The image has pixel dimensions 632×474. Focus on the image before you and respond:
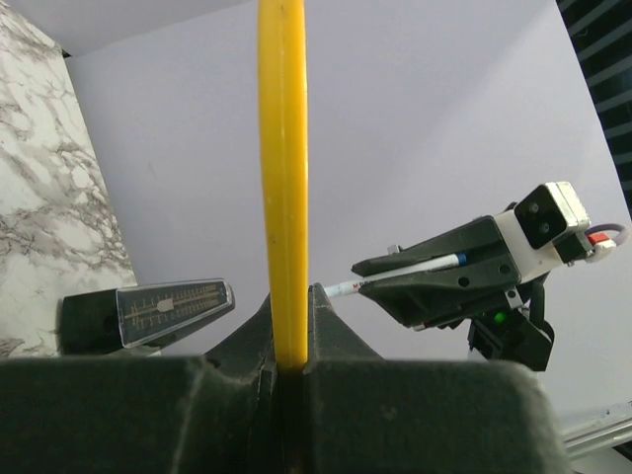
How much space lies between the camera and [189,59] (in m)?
0.77

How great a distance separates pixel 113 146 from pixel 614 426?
1.16 meters

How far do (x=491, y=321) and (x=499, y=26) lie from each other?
666 mm

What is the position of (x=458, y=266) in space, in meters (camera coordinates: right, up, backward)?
(0.108, -0.019, -0.297)

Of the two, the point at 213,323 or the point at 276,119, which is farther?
the point at 213,323

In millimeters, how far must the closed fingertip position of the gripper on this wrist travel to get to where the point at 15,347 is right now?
410

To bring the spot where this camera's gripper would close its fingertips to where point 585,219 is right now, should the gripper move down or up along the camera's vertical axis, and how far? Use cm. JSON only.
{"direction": "up", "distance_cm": 3.5}

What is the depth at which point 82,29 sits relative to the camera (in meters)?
0.70

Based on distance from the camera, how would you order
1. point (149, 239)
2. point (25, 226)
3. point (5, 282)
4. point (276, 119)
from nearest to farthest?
point (276, 119), point (5, 282), point (25, 226), point (149, 239)

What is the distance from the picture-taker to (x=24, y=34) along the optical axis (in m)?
0.61

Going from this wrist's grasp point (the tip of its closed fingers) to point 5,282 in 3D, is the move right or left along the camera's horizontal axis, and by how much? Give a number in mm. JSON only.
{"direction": "left", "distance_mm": 332}

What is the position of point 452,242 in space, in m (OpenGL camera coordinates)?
(0.104, -0.001, -0.300)

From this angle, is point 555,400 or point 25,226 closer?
point 25,226

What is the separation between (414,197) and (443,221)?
78mm

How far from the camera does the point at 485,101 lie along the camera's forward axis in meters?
0.77

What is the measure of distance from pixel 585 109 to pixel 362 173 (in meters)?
0.48

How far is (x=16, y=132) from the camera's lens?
50.9 cm

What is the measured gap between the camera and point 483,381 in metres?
0.03

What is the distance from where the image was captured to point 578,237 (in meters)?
0.28

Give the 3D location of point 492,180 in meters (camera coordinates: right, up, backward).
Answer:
(0.350, 0.124, -0.775)

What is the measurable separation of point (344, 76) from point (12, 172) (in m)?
0.57

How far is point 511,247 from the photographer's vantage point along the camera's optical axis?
30.4 centimetres

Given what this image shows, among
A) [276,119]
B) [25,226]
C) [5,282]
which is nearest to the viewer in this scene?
[276,119]

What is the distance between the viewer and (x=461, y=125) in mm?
772

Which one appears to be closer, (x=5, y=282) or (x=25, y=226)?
(x=5, y=282)

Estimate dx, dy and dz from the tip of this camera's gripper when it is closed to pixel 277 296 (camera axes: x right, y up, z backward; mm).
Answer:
(-2, 8, 72)

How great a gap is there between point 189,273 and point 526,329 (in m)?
0.60
